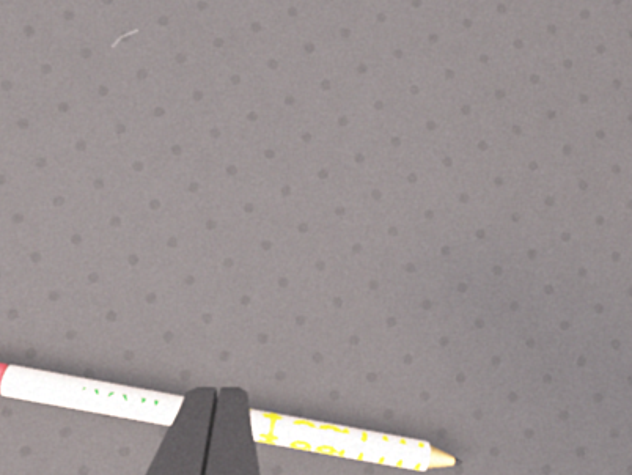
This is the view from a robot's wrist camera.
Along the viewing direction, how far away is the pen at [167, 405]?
Roughly 19.4 cm from the viewpoint.
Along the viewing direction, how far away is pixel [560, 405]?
Roughly 21.0 cm from the viewpoint.
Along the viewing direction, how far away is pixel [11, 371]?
Roughly 19.2 cm from the viewpoint.
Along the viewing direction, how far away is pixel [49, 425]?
Roughly 19.8 cm from the viewpoint.
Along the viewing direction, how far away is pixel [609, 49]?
Roughly 21.3 cm from the viewpoint.
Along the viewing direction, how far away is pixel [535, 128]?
Roughly 21.1 cm from the viewpoint.
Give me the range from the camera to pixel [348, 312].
20.5 cm or so.
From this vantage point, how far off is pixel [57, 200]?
Approximately 19.9 cm.
